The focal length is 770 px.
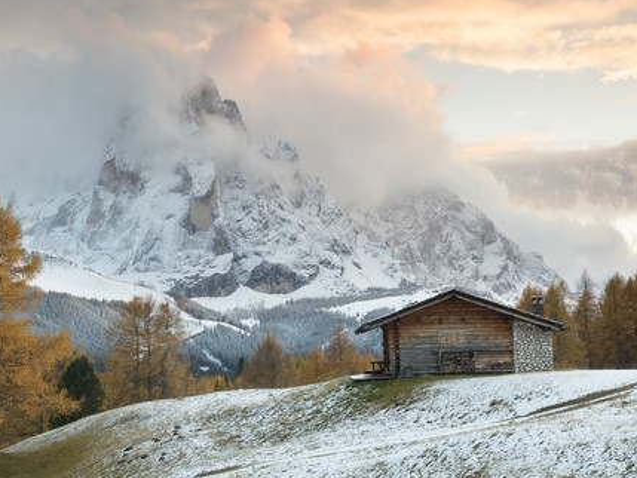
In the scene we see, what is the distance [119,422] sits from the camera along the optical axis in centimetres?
4688

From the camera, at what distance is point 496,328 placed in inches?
1927

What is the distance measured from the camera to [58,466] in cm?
3997

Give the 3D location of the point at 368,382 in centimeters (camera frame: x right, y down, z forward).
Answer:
(286, 823, 4495)

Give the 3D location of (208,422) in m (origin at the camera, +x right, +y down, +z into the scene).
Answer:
(-6.13, 10.20, 42.82)

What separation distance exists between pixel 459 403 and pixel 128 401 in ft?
151

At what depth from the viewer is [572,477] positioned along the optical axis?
21.4 m

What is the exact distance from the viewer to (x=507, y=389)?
36472 millimetres

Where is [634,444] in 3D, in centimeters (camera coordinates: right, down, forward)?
(873, 570, 2234)

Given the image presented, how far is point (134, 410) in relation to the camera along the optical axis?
48.9 m

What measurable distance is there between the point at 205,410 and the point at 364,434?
13469mm

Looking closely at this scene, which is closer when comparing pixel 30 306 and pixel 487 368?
pixel 30 306

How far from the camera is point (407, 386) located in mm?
42217

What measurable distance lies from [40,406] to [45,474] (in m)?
3.49

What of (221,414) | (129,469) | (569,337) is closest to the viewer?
(129,469)

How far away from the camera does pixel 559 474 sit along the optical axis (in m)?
21.7

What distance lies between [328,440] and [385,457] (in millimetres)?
9737

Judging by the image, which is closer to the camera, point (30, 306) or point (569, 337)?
point (30, 306)

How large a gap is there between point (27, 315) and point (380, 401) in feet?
65.1

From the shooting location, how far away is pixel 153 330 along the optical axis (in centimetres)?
7133

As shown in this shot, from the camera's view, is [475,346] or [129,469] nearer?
[129,469]

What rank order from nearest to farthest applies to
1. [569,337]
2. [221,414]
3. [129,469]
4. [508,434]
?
1. [508,434]
2. [129,469]
3. [221,414]
4. [569,337]

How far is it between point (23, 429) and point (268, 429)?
1604 inches
